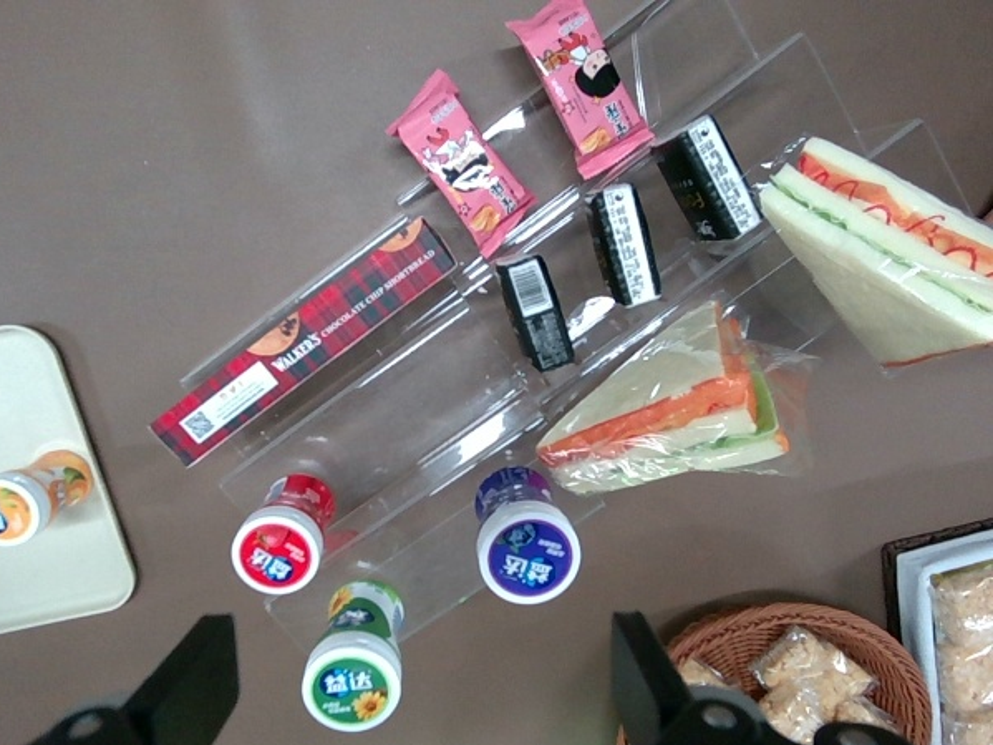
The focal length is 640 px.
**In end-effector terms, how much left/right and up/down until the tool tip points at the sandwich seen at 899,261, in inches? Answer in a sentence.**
Move 9.1 in right and 4.0 in up to align with the sandwich seen at 899,261.

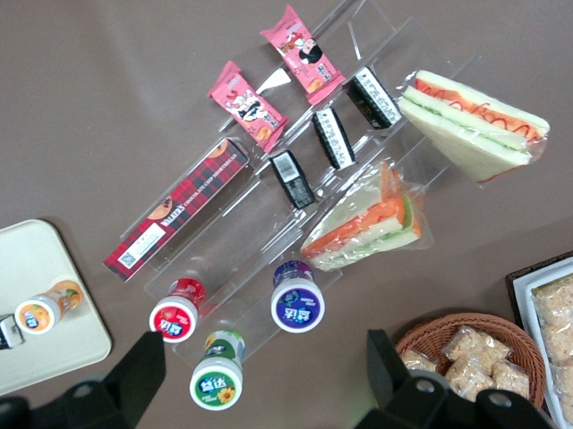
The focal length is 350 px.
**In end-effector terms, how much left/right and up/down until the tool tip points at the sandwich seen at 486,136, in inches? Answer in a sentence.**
Move 7.7 in right and 4.2 in up to align with the sandwich seen at 486,136.

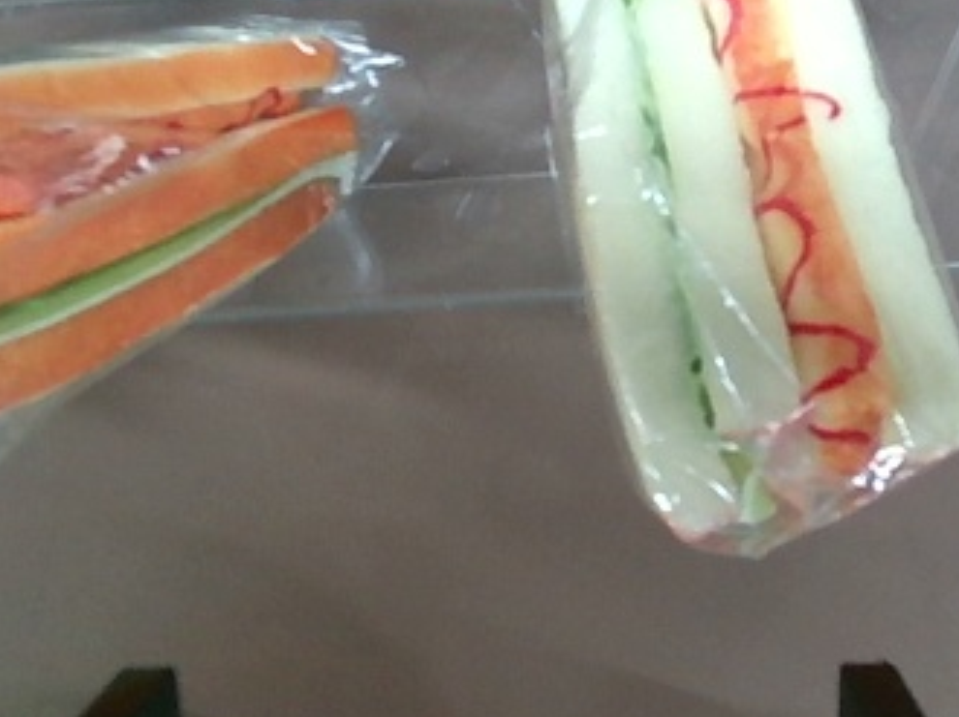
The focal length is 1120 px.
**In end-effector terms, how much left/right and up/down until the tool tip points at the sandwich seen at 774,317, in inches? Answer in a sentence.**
Move 1.4 in right and 1.9 in up to align with the sandwich seen at 774,317.

